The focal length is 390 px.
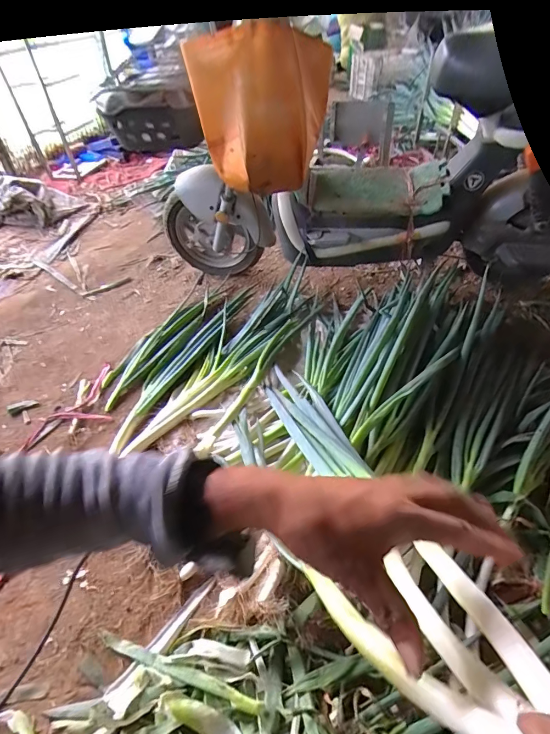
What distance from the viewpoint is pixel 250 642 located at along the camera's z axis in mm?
614

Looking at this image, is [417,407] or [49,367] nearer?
[417,407]

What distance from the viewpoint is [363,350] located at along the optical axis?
0.94 m

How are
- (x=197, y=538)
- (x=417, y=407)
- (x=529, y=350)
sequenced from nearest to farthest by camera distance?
1. (x=197, y=538)
2. (x=417, y=407)
3. (x=529, y=350)

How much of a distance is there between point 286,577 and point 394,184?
3.599 ft

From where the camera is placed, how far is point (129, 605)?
2.260ft

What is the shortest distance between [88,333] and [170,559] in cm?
112.0

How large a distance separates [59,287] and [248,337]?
2.719 ft

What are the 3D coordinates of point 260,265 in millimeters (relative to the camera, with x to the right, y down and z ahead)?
(-54, -380, 1440)

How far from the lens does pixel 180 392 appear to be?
993 millimetres

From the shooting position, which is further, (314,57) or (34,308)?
(34,308)

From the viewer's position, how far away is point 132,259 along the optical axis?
153.3 cm

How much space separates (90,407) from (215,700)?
71.3 cm

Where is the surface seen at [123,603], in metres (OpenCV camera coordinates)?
(-0.271, 0.424, 0.691)

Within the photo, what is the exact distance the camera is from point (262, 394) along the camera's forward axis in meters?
1.00

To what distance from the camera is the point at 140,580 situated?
28.05 inches

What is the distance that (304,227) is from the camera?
112.6 cm

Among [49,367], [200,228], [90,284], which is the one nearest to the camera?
[49,367]

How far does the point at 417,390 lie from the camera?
0.81 meters

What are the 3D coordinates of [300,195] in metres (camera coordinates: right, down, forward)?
(0.068, -0.458, 1.030)

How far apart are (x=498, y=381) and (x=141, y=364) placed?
90.9 centimetres

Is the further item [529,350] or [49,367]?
[49,367]

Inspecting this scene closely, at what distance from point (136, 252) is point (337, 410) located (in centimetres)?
114.6
